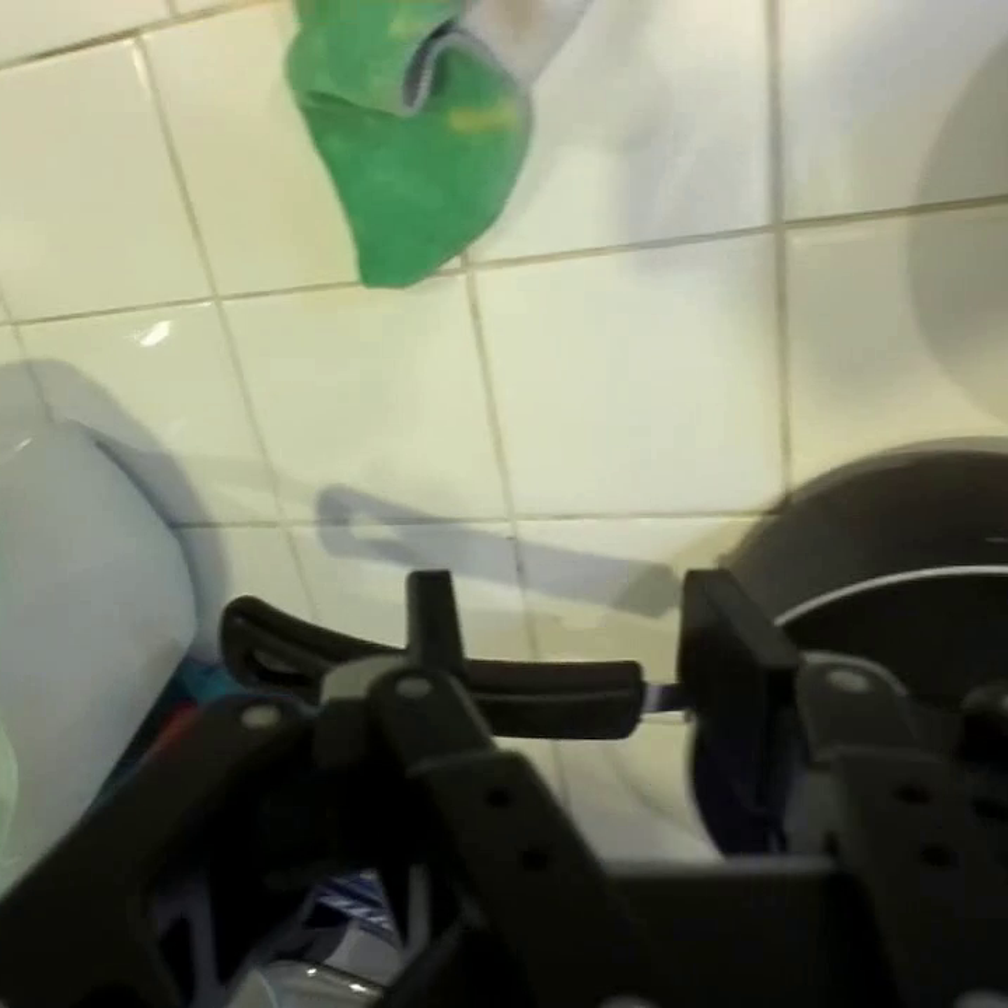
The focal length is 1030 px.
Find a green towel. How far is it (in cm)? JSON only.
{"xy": [416, 109], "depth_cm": 31.5}
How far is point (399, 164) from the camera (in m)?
0.355
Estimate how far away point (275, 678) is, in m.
0.379
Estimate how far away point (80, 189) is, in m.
0.440
